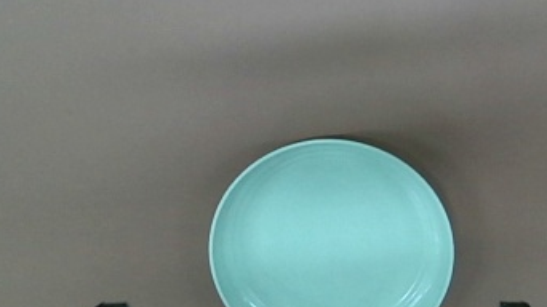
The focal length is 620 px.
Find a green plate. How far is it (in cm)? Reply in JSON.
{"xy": [330, 243], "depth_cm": 52.4}
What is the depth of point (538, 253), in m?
0.526
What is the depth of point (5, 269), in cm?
54.2
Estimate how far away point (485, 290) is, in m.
0.535
